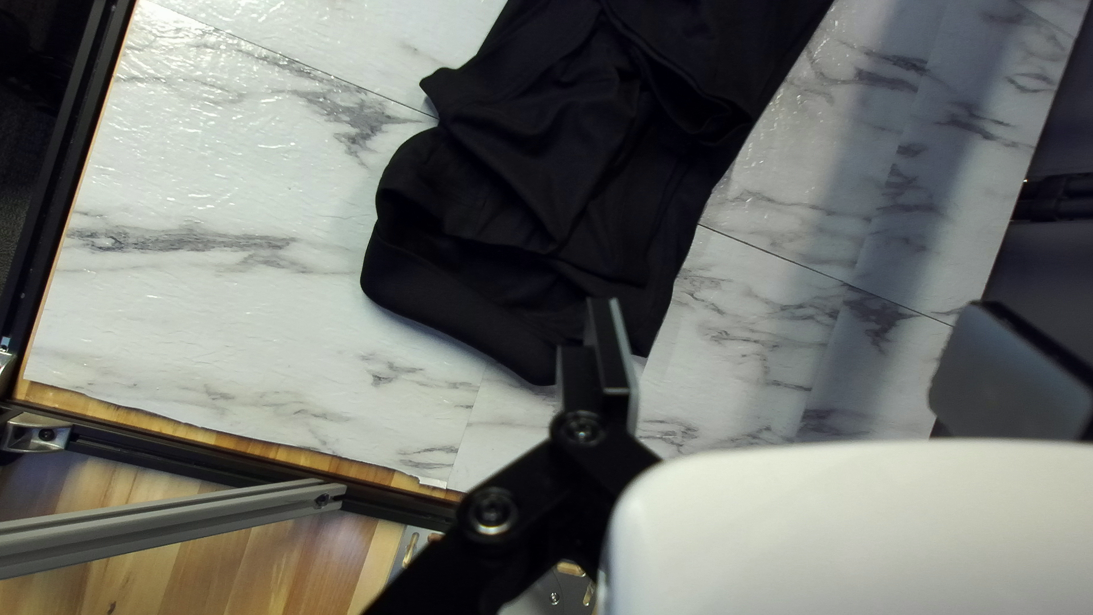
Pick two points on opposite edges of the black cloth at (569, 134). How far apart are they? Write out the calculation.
Physical size ~ 23.4 cm
Opposite edges: (442, 68), (704, 204)
Apparent size = sqrt((704 - 442)**2 + (204 - 68)**2) = 295 px
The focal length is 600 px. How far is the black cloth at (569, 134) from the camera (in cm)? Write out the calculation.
Distance = focal length * physical size / apparent size = 600 * 23.4 / 295 = 47.6 cm
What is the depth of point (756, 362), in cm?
55.2
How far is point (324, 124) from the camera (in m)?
0.434
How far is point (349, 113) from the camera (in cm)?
43.7
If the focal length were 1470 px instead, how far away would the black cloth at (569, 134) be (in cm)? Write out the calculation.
Distance = focal length * physical size / apparent size = 1470 * 23.4 / 295 = 116.6 cm
